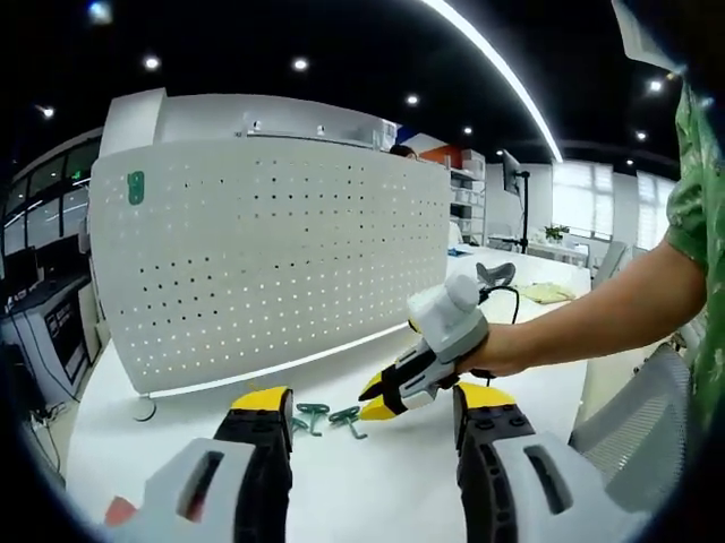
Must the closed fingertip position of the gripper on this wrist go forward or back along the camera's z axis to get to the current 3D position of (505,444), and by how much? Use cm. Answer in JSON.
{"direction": "back", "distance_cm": 7.1}

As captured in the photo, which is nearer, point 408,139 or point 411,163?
point 411,163

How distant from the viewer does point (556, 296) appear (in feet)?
2.217

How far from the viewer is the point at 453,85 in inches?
95.26

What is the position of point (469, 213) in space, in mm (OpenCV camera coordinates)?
(1955, -1234, 4252)

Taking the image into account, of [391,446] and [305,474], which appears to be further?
[391,446]

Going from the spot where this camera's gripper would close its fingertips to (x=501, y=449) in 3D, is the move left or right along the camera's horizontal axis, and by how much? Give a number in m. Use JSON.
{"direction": "right", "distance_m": 0.044}

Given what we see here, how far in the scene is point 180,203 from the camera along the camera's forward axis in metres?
0.229

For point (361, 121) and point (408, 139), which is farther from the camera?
point (408, 139)

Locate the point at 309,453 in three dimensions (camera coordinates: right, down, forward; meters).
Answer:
(-0.068, 0.204, 0.216)

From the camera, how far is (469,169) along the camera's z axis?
4402 millimetres

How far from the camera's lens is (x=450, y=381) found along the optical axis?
0.748ft

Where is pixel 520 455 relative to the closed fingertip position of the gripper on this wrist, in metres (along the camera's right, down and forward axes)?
(0.048, 0.003, -0.079)

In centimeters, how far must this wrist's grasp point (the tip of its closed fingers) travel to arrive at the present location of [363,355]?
31.8

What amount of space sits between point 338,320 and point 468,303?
10.74 inches

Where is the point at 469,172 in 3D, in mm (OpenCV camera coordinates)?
(1939, -2010, 4015)

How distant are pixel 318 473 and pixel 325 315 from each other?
26.3cm

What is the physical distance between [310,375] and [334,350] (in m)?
0.086

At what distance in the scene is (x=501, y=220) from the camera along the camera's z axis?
185.93 inches

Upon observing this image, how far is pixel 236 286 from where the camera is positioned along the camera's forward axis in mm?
304

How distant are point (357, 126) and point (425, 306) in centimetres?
355.8

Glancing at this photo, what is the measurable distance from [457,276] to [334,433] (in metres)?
0.234

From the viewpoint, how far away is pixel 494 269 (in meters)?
0.896

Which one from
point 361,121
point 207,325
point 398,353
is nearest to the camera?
point 207,325

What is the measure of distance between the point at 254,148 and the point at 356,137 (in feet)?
10.635

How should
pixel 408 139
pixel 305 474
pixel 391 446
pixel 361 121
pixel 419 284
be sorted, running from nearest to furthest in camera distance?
pixel 305 474, pixel 391 446, pixel 419 284, pixel 361 121, pixel 408 139

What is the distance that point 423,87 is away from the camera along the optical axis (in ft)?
8.407
